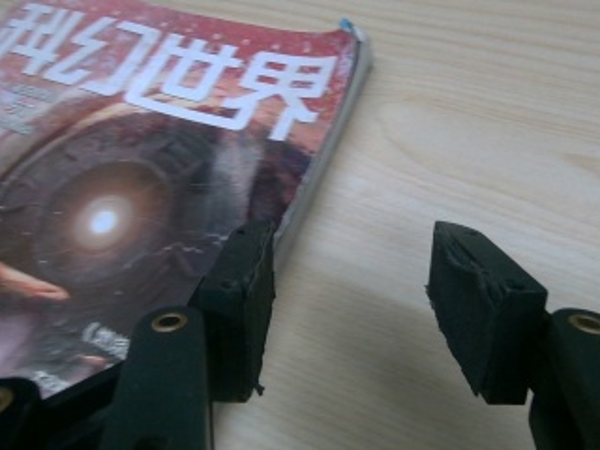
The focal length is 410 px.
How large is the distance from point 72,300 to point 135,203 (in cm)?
4.1

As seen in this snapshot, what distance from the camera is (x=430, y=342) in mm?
123

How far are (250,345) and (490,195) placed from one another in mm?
103

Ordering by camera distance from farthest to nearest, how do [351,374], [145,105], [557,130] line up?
[145,105], [557,130], [351,374]

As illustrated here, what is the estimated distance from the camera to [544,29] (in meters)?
0.17

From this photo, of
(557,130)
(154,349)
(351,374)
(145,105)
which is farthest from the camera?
(145,105)

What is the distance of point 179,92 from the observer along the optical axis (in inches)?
7.09

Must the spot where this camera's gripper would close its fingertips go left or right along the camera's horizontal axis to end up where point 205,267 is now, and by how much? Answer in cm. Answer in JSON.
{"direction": "left", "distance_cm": 4.6}

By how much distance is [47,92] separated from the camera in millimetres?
192

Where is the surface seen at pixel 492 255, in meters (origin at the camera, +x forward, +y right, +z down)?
(0.079, 0.038, 0.006)

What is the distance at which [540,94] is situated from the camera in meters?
0.15

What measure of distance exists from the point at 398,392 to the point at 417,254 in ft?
0.14

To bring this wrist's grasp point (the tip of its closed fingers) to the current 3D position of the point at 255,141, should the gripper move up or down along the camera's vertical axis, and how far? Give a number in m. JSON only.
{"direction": "up", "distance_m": 0.042}

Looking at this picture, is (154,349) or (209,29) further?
(209,29)

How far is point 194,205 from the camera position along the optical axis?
15.4 centimetres

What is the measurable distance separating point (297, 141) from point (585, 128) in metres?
0.11

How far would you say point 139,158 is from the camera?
0.17 metres

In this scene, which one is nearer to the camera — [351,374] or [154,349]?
[154,349]

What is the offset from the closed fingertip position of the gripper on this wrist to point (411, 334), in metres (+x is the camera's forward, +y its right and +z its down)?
(0.012, 0.021, 0.025)

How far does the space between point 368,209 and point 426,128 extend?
0.04 m

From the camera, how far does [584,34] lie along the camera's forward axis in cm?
16.0

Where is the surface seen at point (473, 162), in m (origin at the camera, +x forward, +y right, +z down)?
(0.144, 0.063, -0.023)

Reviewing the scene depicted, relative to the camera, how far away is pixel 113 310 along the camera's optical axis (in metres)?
0.14

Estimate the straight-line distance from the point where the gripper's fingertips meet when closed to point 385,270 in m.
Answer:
0.03

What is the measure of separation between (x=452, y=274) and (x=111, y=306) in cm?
11.5

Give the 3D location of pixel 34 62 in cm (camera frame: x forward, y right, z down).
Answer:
(20.2, -12.9, -7.9)
